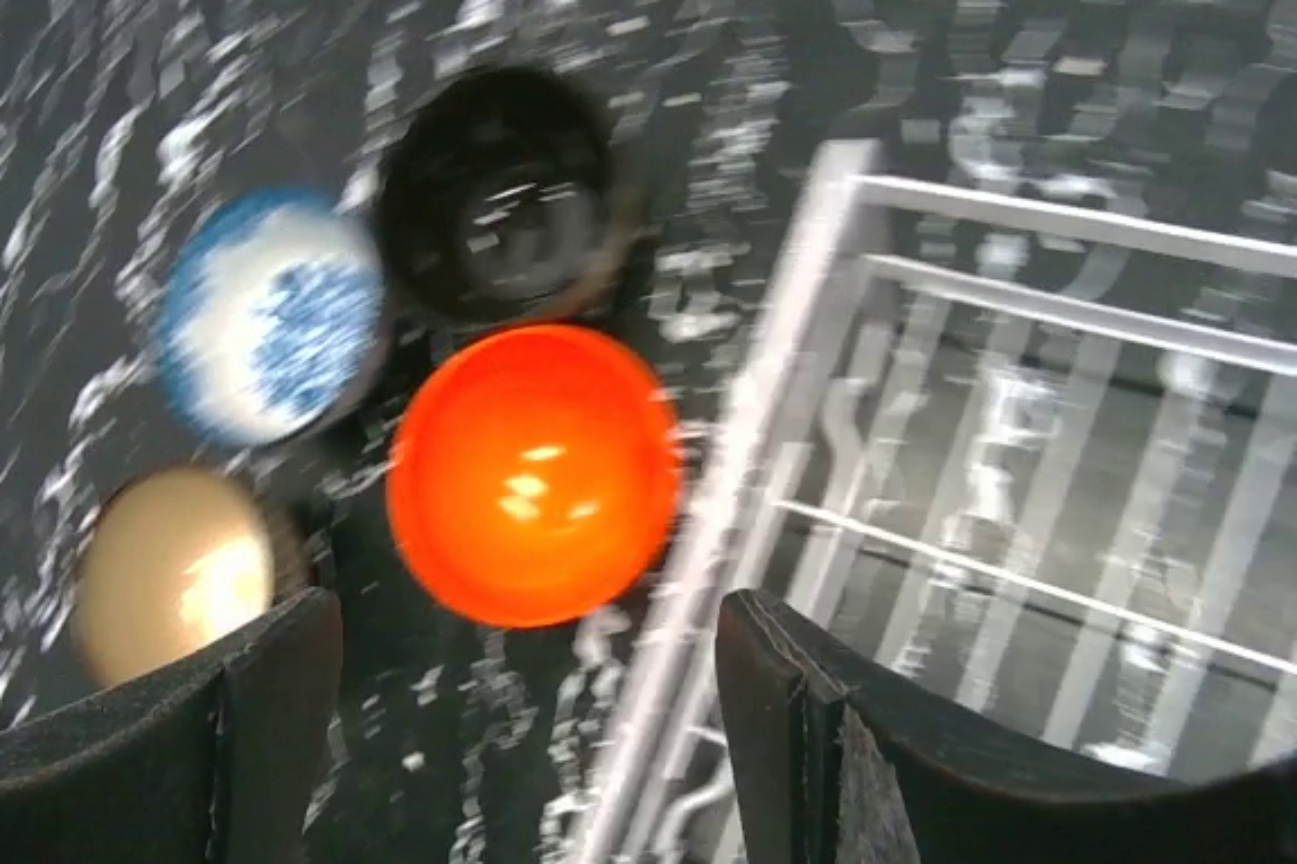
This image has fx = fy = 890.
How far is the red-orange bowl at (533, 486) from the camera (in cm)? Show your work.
Physical size ≈ 11.3 cm
Edge pixels: (533, 325), (533, 626)
Size in the image = 626 - 325 = 301 px
Depth = focal length * physical size / size in the image = 890 * 11.3 / 301 = 33.4 cm
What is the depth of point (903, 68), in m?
0.35
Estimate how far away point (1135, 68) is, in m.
0.33
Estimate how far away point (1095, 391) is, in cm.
31.7
